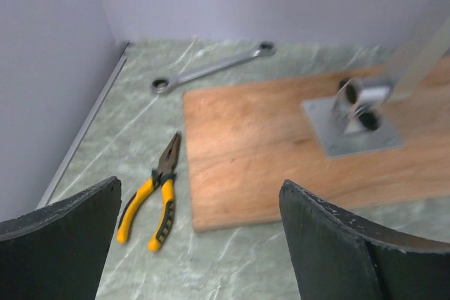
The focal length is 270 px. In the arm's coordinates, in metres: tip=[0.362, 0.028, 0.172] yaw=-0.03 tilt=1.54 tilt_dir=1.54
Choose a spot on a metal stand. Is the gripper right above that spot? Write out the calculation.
Metal stand: pixel (357, 119)
Spot straight below the gripper: (217, 265)
Offset right in the picture ≈ 0.170 m
Offset up in the picture ≈ 0.149 m
Picture right, in the arm's axes = (cos(yaw), sin(yaw)) = (cos(-0.03), sin(-0.03)) = (1.000, -0.030)
Picture up, in the arm's axes = (-sin(yaw), cos(yaw)) = (0.030, 1.000)
Move = offset right * picture right + offset up * picture up = 0.170 * (1.000, -0.030) + 0.149 * (0.030, 1.000) = (0.174, 0.144) m
Target = tip + move = (0.362, 0.028) + (0.174, 0.144) = (0.536, 0.172) m
Length of the move = sqrt(0.174^2 + 0.144^2) = 0.226 m
Lined up (within 0.02 m)? 0.226 >= 0.02, so no
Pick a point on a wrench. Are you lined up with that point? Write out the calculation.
Wrench: pixel (212, 65)
Spot straight below the gripper: (217, 265)
Offset right in the picture ≈ -0.008 m
Offset up in the picture ≈ 0.324 m
Picture right, in the arm's axes = (cos(yaw), sin(yaw)) = (cos(-0.03), sin(-0.03)) = (1.000, -0.030)
Picture up, in the arm's axes = (-sin(yaw), cos(yaw)) = (0.030, 1.000)
Move = offset right * picture right + offset up * picture up = -0.008 * (1.000, -0.030) + 0.324 * (0.030, 1.000) = (0.002, 0.324) m
Target = tip + move = (0.362, 0.028) + (0.002, 0.324) = (0.364, 0.352) m
Length of the move = sqrt(0.002^2 + 0.324^2) = 0.324 m
Lined up (within 0.02 m)? 0.324 >= 0.02, so no
